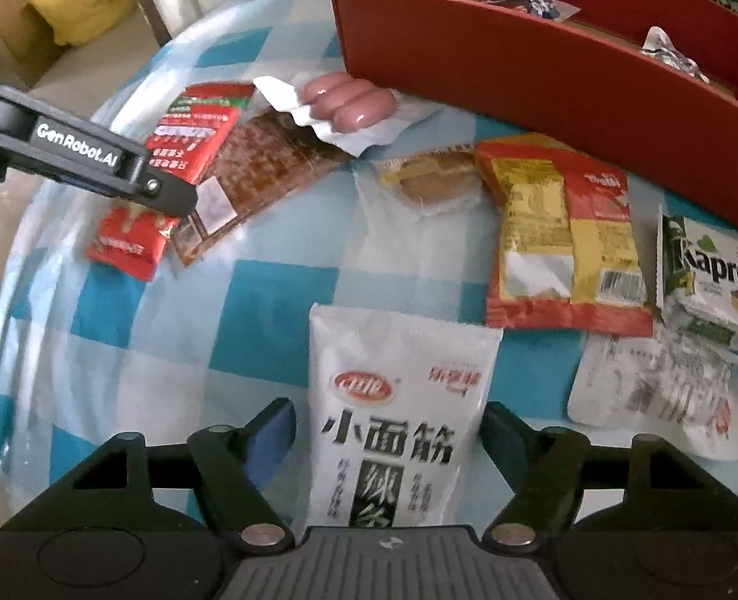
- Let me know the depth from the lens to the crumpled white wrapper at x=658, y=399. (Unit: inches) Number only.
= 5.6
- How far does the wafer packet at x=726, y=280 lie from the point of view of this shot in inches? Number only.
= 5.7
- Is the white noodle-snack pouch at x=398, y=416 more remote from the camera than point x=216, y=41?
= No
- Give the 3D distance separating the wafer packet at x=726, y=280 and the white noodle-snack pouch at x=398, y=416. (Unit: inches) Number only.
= 6.5
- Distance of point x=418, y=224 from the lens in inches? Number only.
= 7.8
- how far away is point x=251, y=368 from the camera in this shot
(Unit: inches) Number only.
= 7.2
